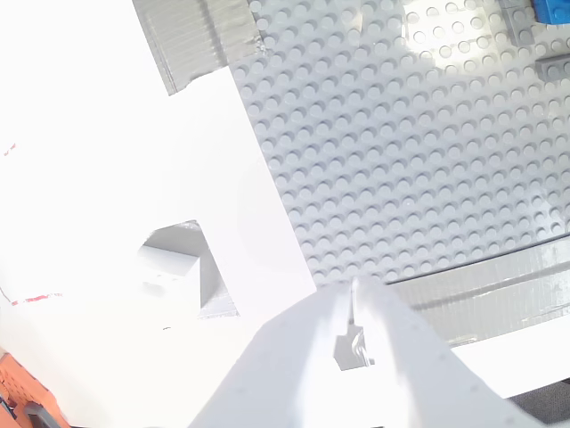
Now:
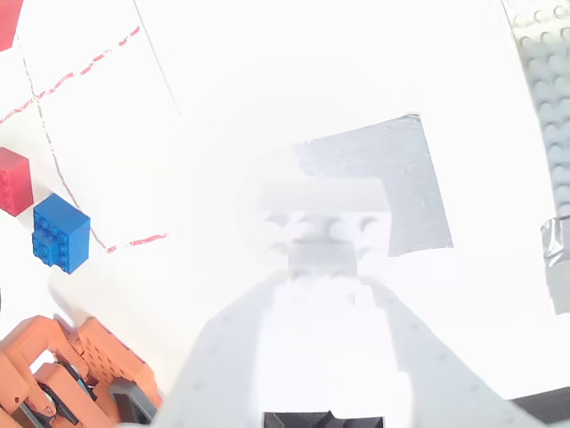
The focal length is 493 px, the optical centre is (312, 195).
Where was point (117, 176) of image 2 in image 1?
[12, 250]
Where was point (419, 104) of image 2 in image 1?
[198, 213]
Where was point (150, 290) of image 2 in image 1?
[43, 334]
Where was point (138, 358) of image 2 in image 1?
[43, 386]
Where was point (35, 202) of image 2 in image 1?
out of view
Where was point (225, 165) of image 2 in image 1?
[79, 249]
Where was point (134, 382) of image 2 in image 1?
[41, 405]
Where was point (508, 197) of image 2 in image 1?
[275, 281]
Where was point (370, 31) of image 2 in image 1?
[160, 158]
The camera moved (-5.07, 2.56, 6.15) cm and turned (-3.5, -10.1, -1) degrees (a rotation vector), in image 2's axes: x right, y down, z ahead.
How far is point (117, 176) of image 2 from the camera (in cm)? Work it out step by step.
Same point in image 1: (12, 250)
Lens distortion: too large to triangulate
Depth ~ 22.6 cm
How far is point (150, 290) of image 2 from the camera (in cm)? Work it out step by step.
Same point in image 1: (43, 334)
Lens distortion: too large to triangulate
Depth ~ 25.5 cm
